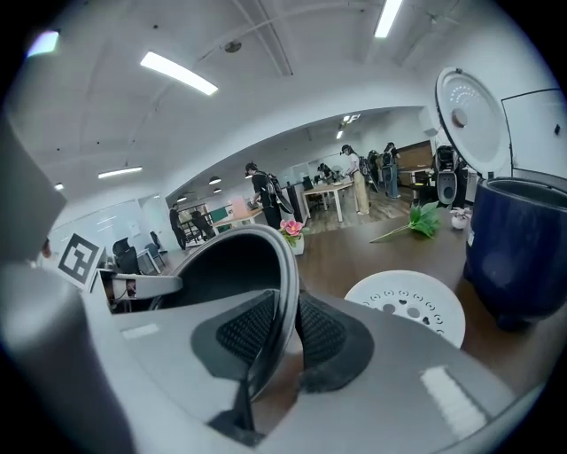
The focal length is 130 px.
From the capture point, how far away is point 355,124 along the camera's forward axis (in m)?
4.098

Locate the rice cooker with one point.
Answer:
(518, 249)

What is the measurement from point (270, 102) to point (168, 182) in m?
4.045

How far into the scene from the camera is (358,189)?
101.28 inches

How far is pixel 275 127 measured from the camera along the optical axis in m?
2.388

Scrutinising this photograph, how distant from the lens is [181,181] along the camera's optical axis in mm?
3428

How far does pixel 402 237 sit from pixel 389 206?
3018 mm

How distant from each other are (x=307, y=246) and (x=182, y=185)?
15.135 ft

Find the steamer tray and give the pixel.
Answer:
(407, 297)

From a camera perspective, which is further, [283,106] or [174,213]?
[174,213]

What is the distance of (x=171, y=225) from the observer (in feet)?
12.575

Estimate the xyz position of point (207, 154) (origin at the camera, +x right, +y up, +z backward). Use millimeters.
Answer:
(-2027, 1812, -2943)

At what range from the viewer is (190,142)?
288.0 centimetres

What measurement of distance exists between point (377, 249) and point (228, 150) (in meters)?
3.466

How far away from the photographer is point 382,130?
3.376 meters

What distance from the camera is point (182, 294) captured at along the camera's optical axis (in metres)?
0.158

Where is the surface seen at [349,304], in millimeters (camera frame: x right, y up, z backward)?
(44, -56, -81)

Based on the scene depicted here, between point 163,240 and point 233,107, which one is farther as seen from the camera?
point 163,240

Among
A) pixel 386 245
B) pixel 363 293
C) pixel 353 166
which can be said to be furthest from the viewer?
pixel 353 166
